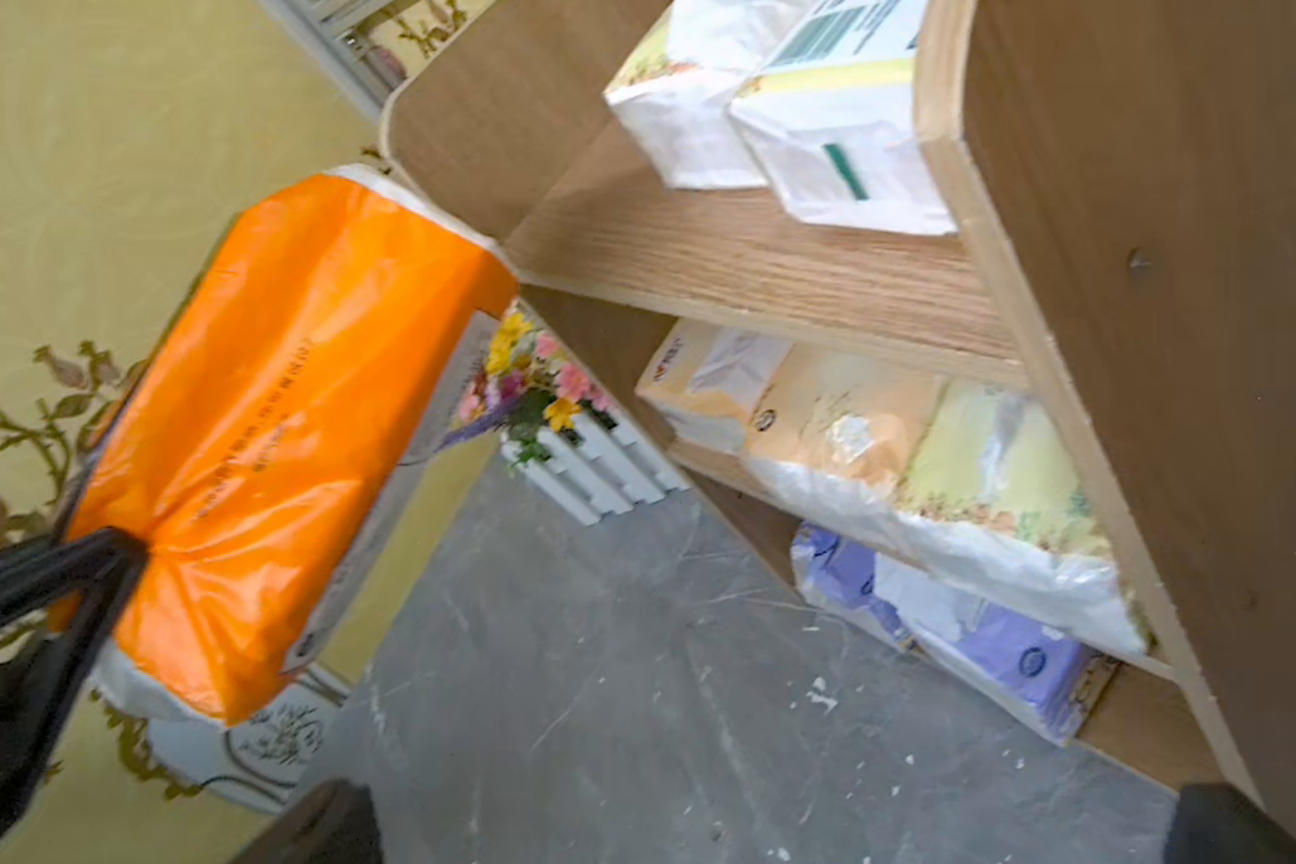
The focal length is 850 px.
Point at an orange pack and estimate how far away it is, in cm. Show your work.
Location: (324, 345)
Edges: (119, 705), (416, 198)
Span in the image = sqrt((416 - 119)^2 + (705 - 198)^2) = 588 px
Actual span: about 17.1 cm
Depth = focal length * actual span / span in the image = 850 * 17.1 / 588 = 24.7 cm
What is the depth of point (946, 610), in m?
0.431
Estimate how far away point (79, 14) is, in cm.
76.2
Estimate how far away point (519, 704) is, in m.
0.674
